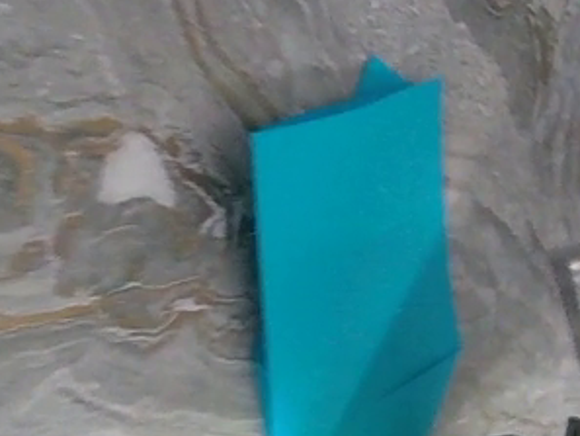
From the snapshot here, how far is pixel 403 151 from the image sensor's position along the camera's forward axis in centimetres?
24.9

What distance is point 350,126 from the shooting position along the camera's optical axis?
230 mm

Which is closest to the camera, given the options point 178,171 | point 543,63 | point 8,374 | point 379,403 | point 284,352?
point 8,374

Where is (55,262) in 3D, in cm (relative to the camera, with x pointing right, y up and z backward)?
(-5.3, -1.0, -17.1)

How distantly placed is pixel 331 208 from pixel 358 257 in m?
0.019

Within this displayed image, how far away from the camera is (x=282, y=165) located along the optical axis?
21.1cm

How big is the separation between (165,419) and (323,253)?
0.217 ft

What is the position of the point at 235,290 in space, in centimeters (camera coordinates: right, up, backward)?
(-1.5, -2.0, -20.9)

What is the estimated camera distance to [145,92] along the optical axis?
18.6 centimetres

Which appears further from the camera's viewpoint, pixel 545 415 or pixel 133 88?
pixel 545 415

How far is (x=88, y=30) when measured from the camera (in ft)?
0.574

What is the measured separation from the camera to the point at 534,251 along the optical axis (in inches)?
12.67

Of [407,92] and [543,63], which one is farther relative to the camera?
[543,63]

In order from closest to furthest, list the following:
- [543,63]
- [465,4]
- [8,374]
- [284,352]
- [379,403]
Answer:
1. [8,374]
2. [284,352]
3. [379,403]
4. [465,4]
5. [543,63]

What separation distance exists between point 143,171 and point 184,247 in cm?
2.3

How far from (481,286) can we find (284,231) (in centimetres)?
11.2

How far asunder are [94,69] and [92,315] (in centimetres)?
5.7

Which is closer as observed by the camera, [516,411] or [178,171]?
[178,171]

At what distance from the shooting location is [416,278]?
0.258 m

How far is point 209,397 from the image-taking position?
205 mm

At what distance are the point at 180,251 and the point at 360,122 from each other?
0.235 feet

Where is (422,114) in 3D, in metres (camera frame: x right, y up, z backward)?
(0.044, 0.034, -0.258)

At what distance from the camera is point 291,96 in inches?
8.68
